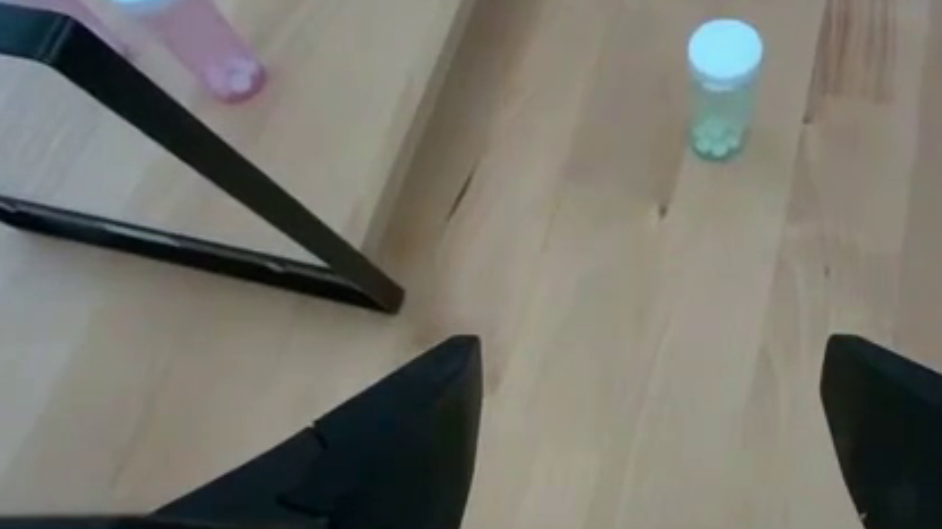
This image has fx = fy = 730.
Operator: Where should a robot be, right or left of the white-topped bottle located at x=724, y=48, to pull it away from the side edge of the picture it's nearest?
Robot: left
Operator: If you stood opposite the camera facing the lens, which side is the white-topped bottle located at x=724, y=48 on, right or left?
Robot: left
